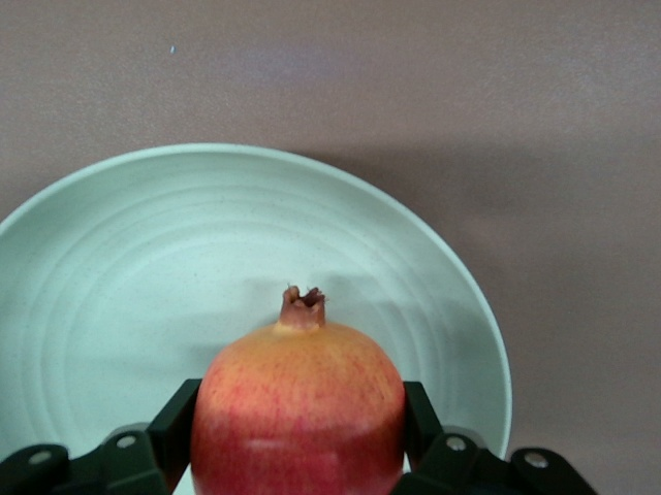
Tell me if the pomegranate at column 297, row 414 is nearer to the camera than 3 in. Yes or no?
No
what is distance of the green plate at column 93, row 278 to the camera
Reply in plain English.
Roughly 6.5 in from the viewpoint.
If you measured straight from the green plate at column 93, row 278 to pixel column 592, row 196 with a ruler, what would you get? Reply in plain English.
Straight line: 8.4 in.
So how far is pixel column 227, row 334 from the pomegranate at column 297, row 414? Reply in plain English.
3.0 in
Estimate how far pixel column 261, row 48 lies from pixel column 432, row 121 in the physical scene. Reply in plain English.
Roughly 2.8 in.
camera to pixel column 432, row 121 distance pls
Reply in plain English.
That's 6.2 in.
Along the viewing direction, how far away is pixel column 240, row 109? Reply in plain English.
It's about 6.2 in away.
